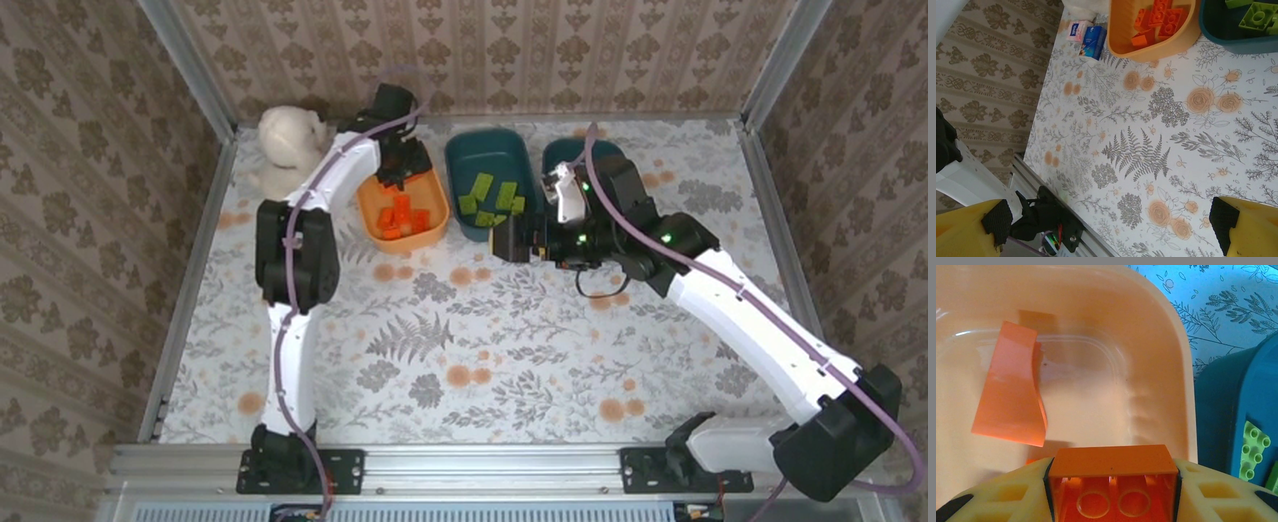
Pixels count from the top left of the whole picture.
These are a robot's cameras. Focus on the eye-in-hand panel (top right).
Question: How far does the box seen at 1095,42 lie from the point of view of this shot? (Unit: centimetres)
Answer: About 47.6 centimetres.

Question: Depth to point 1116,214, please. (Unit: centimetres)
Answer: Somewhere near 40.4 centimetres.

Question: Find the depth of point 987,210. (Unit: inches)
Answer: I'd estimate 3.0 inches.

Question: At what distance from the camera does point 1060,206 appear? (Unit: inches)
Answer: About 20.1 inches.

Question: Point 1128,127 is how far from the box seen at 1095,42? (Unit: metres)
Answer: About 0.216 metres apart.

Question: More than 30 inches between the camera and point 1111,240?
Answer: No.

